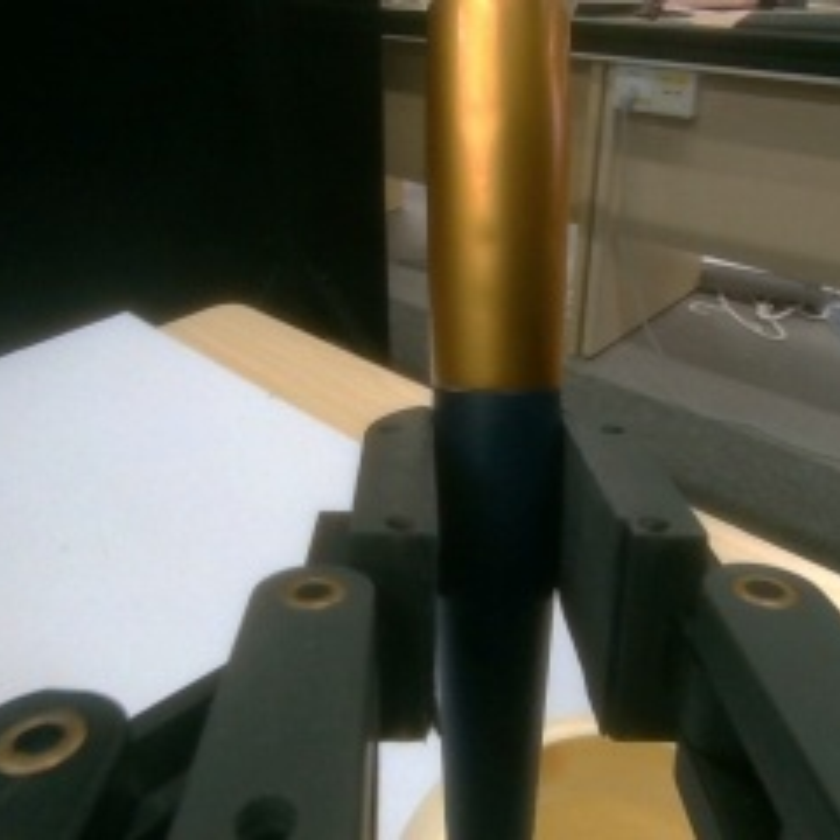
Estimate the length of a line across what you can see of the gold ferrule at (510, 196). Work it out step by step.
Physical size ≈ 1.5 cm
Opposite edges: (428, 196), (565, 196)
Size in pixels = 565 - 428 = 137 px
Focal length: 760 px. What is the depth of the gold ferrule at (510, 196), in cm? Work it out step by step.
Distance from the camera = focal length · physical size / size in pixels = 760 · 1.5 / 137 = 8.3 cm
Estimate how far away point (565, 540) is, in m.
0.089
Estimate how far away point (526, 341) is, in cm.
8.1
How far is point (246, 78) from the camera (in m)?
1.105
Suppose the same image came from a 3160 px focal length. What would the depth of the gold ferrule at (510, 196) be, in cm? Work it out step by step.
Distance from the camera = focal length · physical size / size in pixels = 3160 · 1.5 / 137 = 34.6 cm
